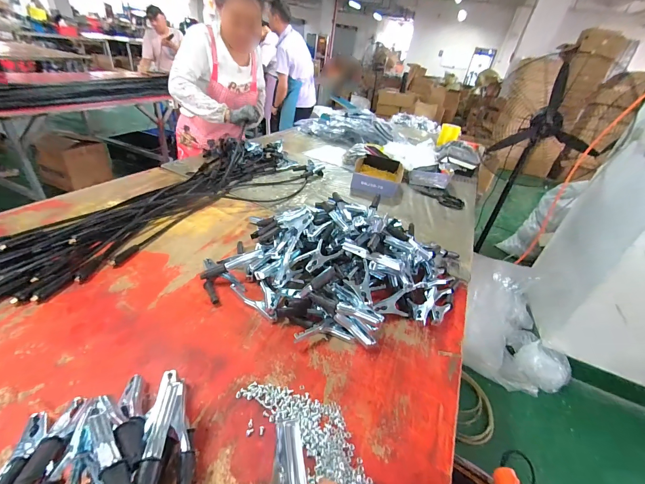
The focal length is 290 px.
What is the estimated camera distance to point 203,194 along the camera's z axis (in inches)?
40.26

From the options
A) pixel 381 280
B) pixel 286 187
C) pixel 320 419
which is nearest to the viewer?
pixel 320 419

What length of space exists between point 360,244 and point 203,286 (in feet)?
1.26

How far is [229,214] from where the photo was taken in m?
0.96

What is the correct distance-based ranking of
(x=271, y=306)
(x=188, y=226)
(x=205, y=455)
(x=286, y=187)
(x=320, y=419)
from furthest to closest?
1. (x=286, y=187)
2. (x=188, y=226)
3. (x=271, y=306)
4. (x=320, y=419)
5. (x=205, y=455)

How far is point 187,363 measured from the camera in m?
0.52

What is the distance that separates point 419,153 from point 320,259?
127.8 cm

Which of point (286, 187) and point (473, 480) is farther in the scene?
point (286, 187)

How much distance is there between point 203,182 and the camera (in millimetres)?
1079

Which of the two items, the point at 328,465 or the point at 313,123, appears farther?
the point at 313,123

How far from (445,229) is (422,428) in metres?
0.75

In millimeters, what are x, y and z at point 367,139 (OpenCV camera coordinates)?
(305, -694, 1938)

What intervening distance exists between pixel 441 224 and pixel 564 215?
1.30 metres

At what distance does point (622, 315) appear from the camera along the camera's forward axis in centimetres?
144.5

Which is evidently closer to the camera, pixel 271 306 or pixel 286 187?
pixel 271 306

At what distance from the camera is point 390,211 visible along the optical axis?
46.39 inches

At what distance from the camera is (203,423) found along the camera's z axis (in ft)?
1.44

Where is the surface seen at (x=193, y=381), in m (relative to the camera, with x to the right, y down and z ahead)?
(-0.220, 0.237, 0.490)

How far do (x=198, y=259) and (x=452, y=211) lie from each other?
39.73 inches

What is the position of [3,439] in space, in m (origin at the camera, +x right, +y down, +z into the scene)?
(-0.440, 0.272, 0.396)

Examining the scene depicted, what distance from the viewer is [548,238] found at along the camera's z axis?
77.39 inches

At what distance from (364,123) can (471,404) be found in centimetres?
171.5

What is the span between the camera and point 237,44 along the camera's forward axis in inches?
45.64
